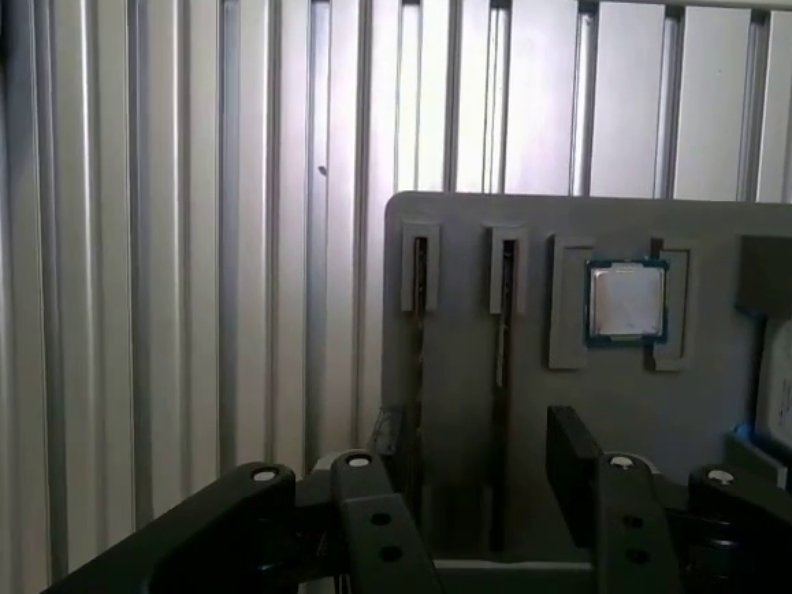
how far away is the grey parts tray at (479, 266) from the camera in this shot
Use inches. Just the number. 9.4
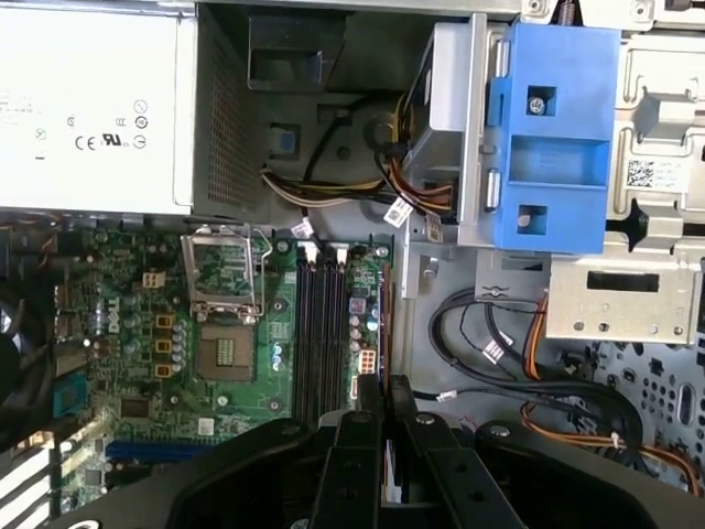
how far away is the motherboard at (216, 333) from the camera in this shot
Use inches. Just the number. 12.5
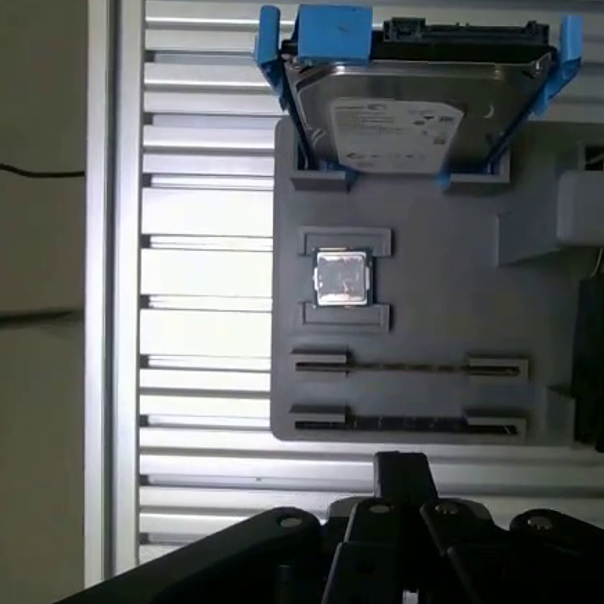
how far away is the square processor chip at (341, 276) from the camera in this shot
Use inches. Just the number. 13.2
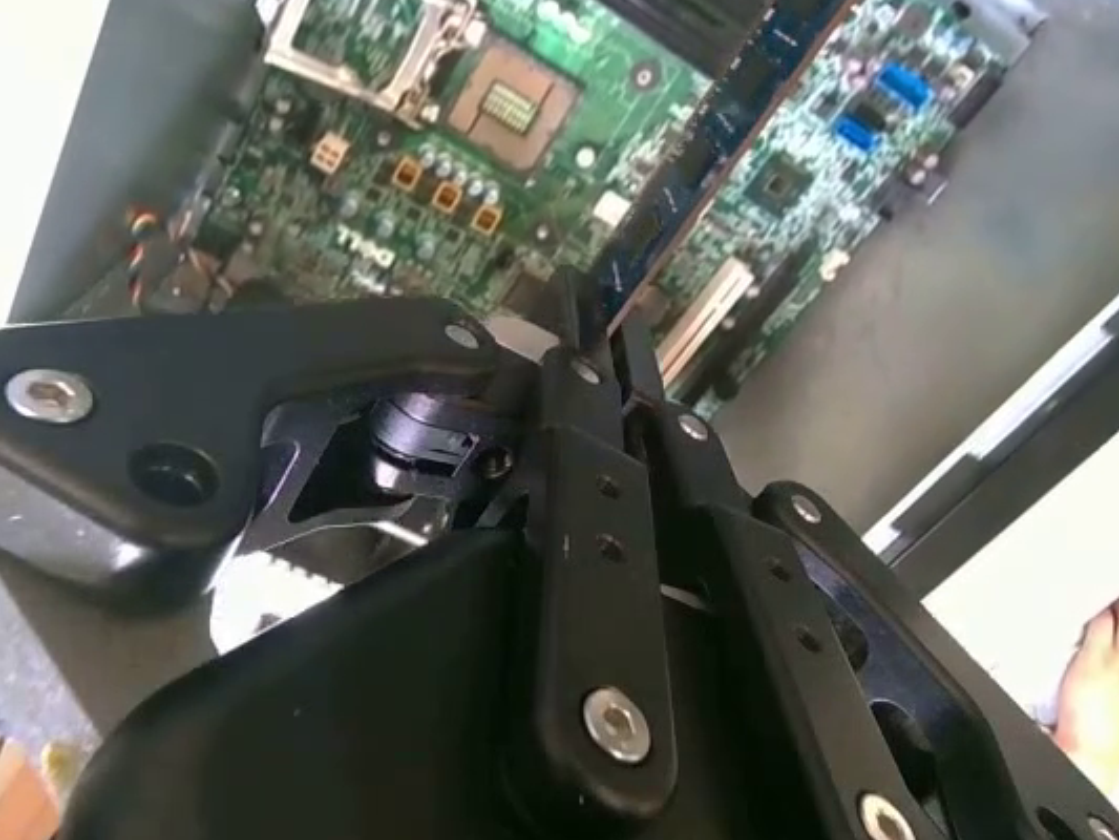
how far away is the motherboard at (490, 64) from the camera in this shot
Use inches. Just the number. 12.5
